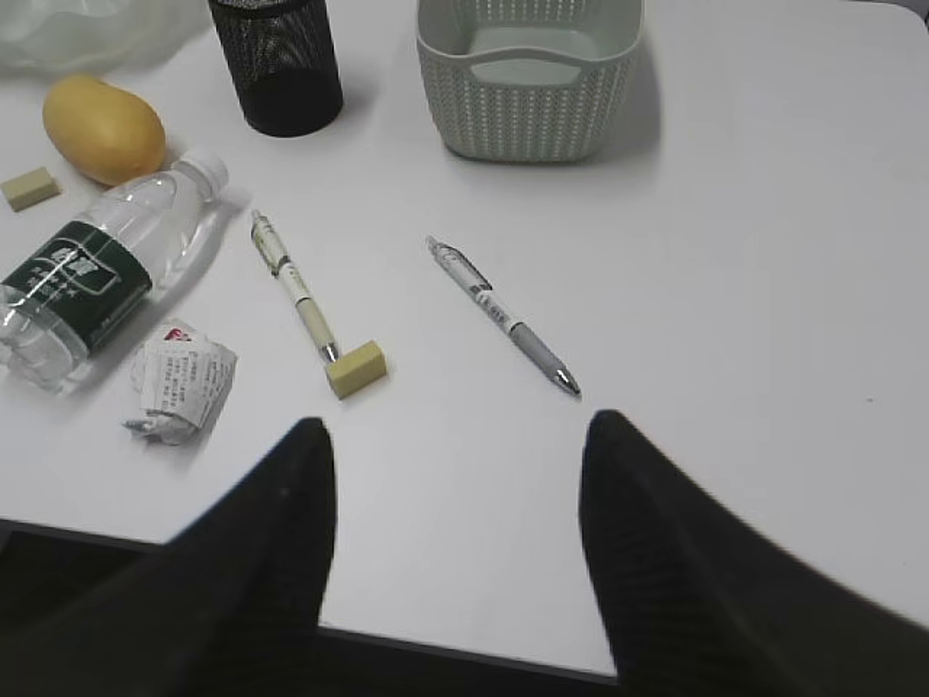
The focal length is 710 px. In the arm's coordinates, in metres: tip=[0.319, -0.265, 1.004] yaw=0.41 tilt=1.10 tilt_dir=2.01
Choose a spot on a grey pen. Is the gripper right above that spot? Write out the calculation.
Grey pen: pixel (501, 312)
Where the gripper would land: below the picture
Gap right in the picture ≈ 0.017 m
Gap up in the picture ≈ 0.209 m
Picture right, in the arm's axes = (cos(yaw), sin(yaw)) = (cos(0.41), sin(0.41)) = (0.917, 0.399)
Picture up, in the arm's axes = (-sin(yaw), cos(yaw)) = (-0.399, 0.917)
Move = gap right × picture right + gap up × picture up = 0.017 × (0.917, 0.399) + 0.209 × (-0.399, 0.917) = (-0.068, 0.198) m
Goal = tip + move = (0.319, -0.265) + (-0.068, 0.198) = (0.251, -0.067) m
Distance to move = √((-0.068)² + 0.198²) = 0.209 m
Lined up (within 0.02 m)? 0.209 ≥ 0.02, so no
